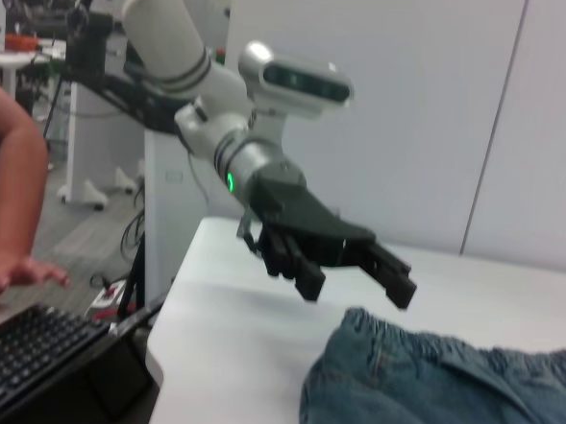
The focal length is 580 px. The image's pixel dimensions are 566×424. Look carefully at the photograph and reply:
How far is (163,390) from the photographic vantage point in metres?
0.444

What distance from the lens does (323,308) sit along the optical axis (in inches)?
25.20

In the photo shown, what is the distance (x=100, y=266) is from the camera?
2750mm

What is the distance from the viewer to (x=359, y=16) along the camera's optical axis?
0.807 metres

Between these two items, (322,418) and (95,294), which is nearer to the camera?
(322,418)

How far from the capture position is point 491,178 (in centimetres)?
86.6

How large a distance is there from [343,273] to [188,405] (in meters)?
0.361

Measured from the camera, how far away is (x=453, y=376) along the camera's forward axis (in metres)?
0.507

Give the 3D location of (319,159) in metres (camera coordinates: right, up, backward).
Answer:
(0.055, 0.080, -0.882)

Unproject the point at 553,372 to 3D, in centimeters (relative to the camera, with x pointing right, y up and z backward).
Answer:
(24.5, -14.6, -53.3)

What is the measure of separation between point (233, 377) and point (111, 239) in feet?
9.205

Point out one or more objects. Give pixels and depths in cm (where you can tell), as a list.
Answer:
- gathered waist (418,353): 52.8 cm
- keyboard (24,360)

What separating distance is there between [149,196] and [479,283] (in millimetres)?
1274

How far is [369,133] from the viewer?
0.862m

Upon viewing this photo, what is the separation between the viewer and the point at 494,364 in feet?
1.725

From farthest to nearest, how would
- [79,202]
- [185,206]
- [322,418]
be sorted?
[79,202], [185,206], [322,418]

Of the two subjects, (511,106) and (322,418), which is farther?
(511,106)

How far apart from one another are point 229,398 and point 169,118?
1504mm
